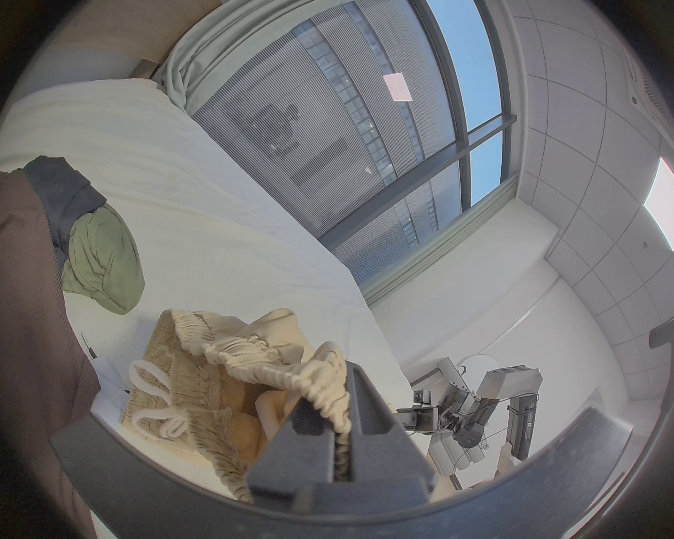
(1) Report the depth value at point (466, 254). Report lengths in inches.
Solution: About 78.0 in
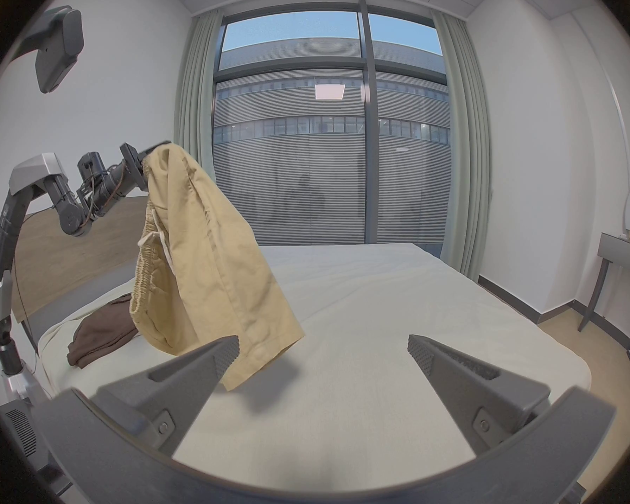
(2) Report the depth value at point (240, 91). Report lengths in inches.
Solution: About 48.8 in
